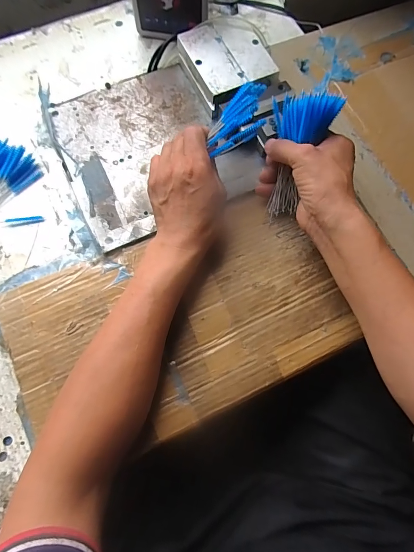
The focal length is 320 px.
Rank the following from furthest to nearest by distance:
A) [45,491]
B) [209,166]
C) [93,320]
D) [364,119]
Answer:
[364,119], [93,320], [209,166], [45,491]

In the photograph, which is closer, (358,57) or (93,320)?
(93,320)

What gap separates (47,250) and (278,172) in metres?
0.294

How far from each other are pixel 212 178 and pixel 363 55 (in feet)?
1.210

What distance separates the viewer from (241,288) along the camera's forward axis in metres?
0.378

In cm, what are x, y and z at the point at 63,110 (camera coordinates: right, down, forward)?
(-19.6, -22.6, 43.2)

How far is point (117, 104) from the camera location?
0.438 metres

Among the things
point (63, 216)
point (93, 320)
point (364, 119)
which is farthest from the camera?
point (364, 119)

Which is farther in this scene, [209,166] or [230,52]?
[230,52]

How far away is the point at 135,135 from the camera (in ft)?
1.390

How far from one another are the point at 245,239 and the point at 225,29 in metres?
0.290

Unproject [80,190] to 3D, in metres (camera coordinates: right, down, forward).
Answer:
(-0.159, -0.107, 0.401)

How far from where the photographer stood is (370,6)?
2.028 ft

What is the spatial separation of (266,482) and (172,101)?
51.4cm

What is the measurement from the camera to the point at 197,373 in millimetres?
353

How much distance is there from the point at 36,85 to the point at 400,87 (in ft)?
1.731

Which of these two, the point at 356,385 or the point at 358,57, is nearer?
the point at 356,385

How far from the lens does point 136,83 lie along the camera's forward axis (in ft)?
1.473

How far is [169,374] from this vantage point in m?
0.351

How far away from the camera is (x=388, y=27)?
1.686 feet

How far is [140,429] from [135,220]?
0.760 ft

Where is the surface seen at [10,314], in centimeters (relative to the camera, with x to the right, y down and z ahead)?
(-22.0, 4.3, 35.7)

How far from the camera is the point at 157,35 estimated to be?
0.488m
